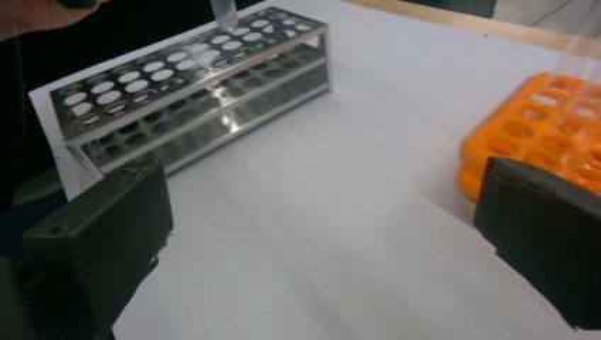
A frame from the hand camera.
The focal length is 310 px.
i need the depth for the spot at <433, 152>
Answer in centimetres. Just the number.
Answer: 26.3
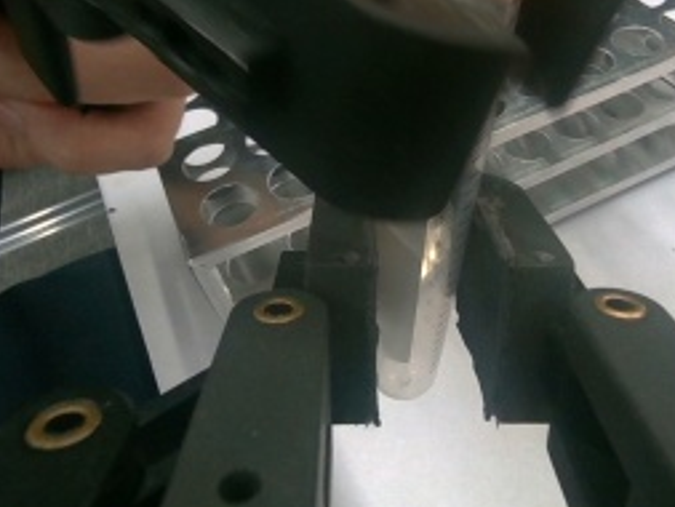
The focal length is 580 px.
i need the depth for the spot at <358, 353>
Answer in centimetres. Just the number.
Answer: 7.9
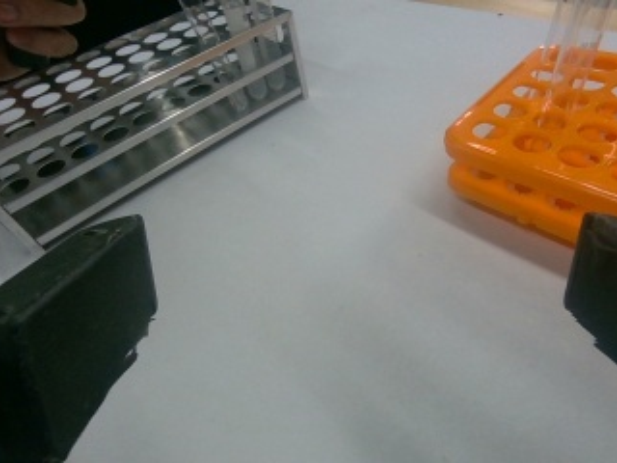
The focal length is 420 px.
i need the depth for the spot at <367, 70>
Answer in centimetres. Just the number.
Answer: 38.5
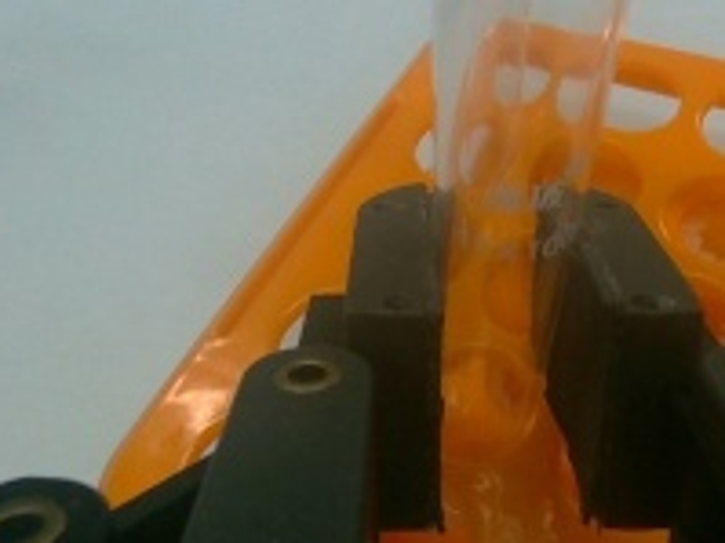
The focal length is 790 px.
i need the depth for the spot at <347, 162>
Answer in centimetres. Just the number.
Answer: 14.2
